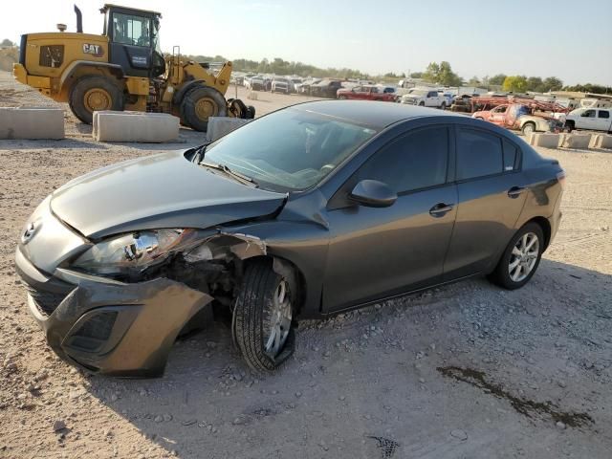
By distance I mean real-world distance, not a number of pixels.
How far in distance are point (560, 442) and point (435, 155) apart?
2.12m

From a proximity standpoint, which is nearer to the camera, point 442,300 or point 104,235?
point 104,235

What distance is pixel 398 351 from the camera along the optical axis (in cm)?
366

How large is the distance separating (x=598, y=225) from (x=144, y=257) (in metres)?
7.30

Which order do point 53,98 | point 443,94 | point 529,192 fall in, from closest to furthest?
point 529,192 → point 53,98 → point 443,94

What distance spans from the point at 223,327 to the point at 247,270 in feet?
2.29

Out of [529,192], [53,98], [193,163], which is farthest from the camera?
[53,98]

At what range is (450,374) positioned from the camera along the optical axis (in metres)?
3.45

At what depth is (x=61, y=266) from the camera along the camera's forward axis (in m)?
2.72

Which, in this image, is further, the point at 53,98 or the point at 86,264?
the point at 53,98

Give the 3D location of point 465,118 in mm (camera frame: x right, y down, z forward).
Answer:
(1339, -937, 4273)

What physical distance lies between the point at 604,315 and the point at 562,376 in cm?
140

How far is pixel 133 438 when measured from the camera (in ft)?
8.48

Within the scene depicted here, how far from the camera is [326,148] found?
3.69 meters

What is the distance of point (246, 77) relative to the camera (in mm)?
65188

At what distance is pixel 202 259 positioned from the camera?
2.91 meters

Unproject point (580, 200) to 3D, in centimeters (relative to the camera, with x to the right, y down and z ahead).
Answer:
(522, -55, 964)

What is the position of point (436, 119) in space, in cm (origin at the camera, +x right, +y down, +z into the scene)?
(104, -88, 404)

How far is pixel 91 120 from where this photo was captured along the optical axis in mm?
13805

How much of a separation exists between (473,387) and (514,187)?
196 centimetres

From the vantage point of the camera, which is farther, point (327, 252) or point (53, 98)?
point (53, 98)

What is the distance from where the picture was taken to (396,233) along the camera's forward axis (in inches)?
141

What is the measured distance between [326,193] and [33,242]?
5.85ft
